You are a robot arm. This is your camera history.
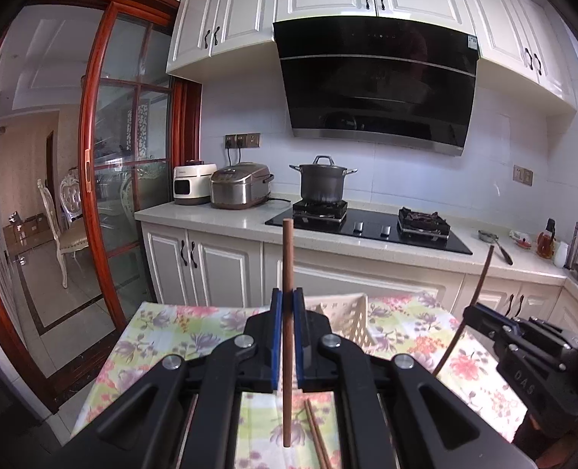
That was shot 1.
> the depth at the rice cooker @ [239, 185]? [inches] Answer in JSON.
{"estimate_in": 42.0}
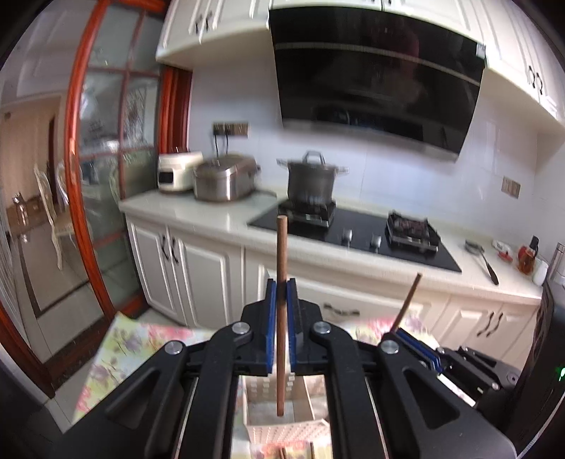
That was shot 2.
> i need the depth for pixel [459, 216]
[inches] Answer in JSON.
{"estimate_in": 36.1}
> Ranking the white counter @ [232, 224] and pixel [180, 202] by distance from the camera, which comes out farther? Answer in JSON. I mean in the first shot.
{"estimate": "pixel [180, 202]"}
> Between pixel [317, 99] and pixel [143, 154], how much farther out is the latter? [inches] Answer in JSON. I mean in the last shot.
{"estimate_in": 12.7}
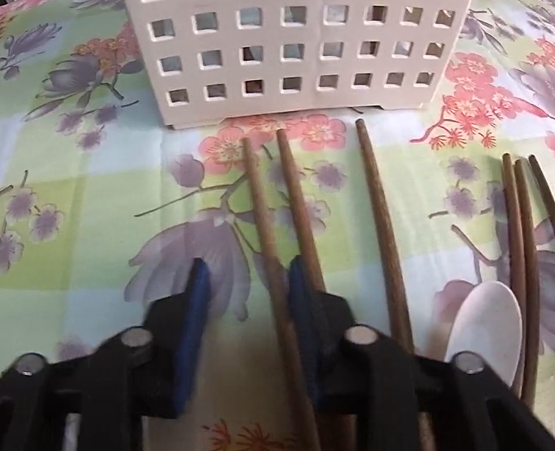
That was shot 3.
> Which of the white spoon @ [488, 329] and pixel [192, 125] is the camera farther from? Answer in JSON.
{"estimate": "pixel [192, 125]"}
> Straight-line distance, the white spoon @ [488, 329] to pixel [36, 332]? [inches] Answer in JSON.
{"estimate_in": 6.7}
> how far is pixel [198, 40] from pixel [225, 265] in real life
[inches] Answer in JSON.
{"estimate_in": 3.4}
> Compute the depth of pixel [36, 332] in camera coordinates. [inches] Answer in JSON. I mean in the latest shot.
{"estimate_in": 4.7}
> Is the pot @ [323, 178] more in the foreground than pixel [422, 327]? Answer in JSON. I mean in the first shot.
{"estimate": false}
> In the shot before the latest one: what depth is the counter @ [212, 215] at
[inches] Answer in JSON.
{"estimate_in": 33.3}
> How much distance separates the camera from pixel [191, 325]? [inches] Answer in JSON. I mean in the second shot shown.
{"estimate_in": 42.5}
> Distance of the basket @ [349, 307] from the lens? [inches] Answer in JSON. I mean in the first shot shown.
{"estimate_in": 13.7}
